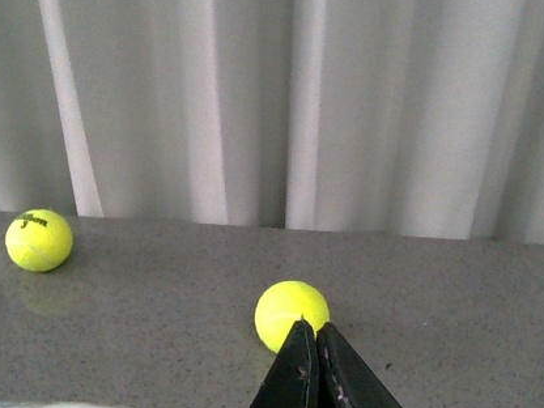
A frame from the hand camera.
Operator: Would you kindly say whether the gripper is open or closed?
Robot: It looks closed.
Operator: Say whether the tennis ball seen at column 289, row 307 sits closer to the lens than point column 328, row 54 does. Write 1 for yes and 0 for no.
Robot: 1
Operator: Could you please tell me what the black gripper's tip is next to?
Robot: The gripper's tip is next to a yellow tennis ball.
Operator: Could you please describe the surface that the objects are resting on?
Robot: A grey, speckled tabletop.
